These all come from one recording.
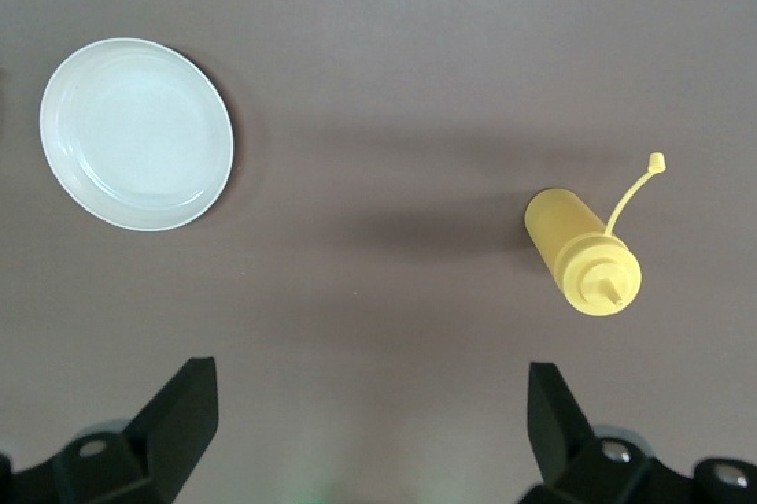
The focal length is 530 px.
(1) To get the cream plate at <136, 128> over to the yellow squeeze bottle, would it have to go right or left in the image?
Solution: Right.
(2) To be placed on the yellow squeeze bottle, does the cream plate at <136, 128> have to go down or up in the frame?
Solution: Down.
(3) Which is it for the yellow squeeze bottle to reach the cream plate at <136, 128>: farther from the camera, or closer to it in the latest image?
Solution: Farther.
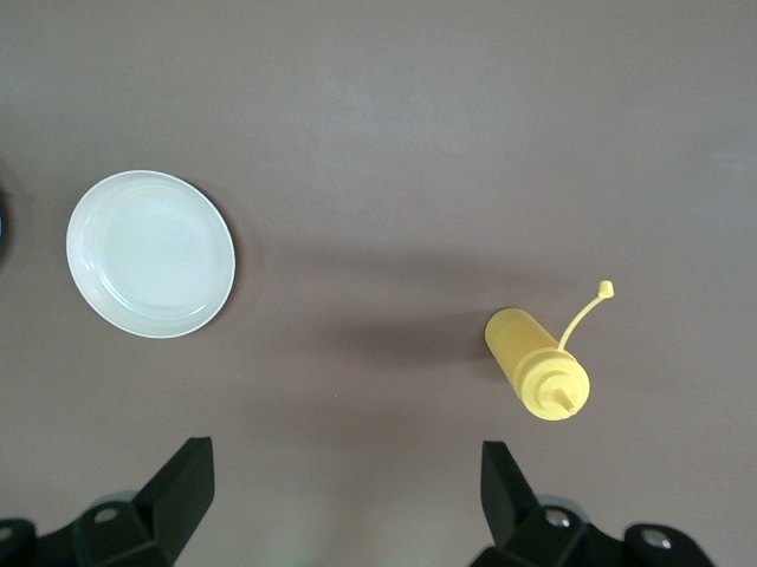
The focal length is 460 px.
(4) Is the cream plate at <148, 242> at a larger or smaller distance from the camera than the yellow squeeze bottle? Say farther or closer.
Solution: Farther.
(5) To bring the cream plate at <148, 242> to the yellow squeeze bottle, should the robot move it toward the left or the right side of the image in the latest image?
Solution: Right.
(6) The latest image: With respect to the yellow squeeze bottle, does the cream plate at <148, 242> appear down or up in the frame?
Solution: Up.
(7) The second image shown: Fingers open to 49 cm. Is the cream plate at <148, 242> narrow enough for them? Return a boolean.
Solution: True
